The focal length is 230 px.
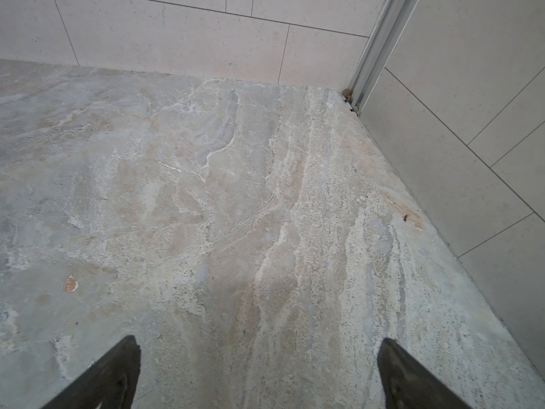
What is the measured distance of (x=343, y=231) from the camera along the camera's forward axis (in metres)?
0.233

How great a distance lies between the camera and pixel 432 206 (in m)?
0.315

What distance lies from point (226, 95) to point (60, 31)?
0.737 feet

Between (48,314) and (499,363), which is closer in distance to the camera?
(48,314)

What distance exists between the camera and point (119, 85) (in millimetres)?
315

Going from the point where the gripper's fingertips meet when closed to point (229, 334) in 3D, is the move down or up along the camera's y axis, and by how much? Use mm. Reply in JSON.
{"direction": "down", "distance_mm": 31}

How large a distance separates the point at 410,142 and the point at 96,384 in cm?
40.6

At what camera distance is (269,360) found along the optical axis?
0.152 meters

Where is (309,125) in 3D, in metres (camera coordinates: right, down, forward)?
(0.054, -0.110, 0.346)

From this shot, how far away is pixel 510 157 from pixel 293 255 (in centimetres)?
24.4

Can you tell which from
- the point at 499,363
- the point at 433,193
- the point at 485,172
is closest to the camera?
the point at 499,363

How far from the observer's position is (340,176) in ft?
0.942

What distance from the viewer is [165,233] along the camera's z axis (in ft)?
0.632

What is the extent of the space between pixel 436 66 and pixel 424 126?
7.1 centimetres

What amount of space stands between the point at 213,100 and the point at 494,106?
0.339 m

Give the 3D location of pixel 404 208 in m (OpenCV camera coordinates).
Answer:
(0.157, 0.005, 0.279)

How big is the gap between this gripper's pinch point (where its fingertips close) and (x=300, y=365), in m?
0.081

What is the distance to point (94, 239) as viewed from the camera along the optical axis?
177 millimetres

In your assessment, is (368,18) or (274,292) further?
(368,18)

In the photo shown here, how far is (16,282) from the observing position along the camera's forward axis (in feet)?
0.486

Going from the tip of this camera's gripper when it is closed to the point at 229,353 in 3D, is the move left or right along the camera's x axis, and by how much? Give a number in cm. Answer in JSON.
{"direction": "left", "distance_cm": 2.7}

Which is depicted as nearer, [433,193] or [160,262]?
[160,262]

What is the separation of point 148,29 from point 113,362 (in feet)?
1.284

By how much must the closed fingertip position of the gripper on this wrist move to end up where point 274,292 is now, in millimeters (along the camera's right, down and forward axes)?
(3, 13, 87)

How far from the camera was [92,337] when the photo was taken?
0.139 metres

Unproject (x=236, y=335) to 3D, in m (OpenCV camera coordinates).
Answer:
(-0.025, 0.085, 0.157)

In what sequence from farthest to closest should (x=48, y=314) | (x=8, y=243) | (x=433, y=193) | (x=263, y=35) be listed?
(x=263, y=35)
(x=433, y=193)
(x=8, y=243)
(x=48, y=314)
